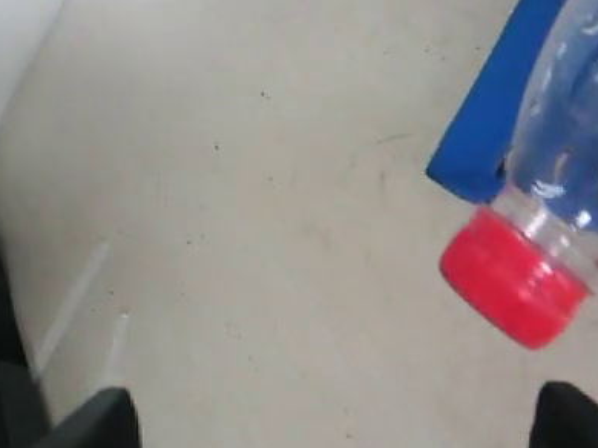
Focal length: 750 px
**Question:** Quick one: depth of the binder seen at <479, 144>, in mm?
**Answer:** 253 millimetres

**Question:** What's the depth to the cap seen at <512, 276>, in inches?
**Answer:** 6.4 inches

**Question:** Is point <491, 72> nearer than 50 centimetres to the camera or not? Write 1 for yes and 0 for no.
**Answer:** 1

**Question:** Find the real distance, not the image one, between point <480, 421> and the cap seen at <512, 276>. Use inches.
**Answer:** 3.6 inches

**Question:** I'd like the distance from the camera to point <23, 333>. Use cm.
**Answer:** 57.6 centimetres

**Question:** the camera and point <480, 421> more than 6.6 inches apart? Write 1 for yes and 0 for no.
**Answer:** 1

